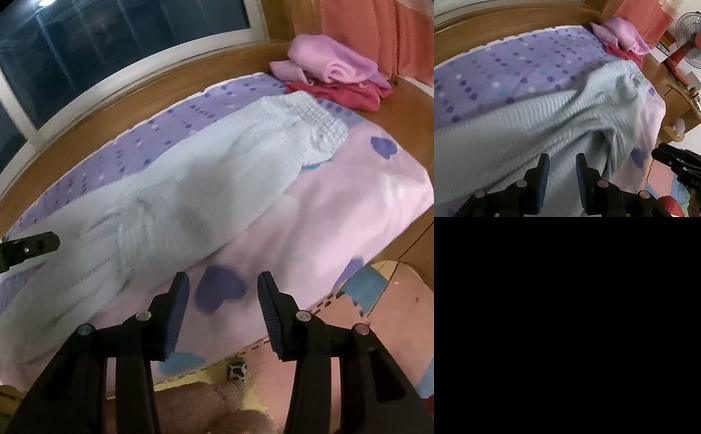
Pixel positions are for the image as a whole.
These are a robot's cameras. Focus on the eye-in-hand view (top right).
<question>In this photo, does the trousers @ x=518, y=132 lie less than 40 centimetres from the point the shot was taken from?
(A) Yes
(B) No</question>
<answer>A</answer>
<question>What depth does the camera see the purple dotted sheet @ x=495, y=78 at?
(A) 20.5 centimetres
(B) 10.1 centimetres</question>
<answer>A</answer>
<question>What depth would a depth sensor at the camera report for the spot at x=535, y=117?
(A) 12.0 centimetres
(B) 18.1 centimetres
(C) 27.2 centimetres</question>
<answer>B</answer>
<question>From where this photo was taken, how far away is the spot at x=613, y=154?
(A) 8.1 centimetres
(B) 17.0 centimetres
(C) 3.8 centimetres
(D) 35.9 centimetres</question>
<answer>B</answer>
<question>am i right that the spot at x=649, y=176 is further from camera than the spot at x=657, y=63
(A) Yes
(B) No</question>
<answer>A</answer>
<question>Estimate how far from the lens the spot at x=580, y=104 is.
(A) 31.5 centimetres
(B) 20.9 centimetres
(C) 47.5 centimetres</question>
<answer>B</answer>
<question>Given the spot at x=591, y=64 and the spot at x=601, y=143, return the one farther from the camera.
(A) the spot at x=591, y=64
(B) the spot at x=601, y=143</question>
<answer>A</answer>
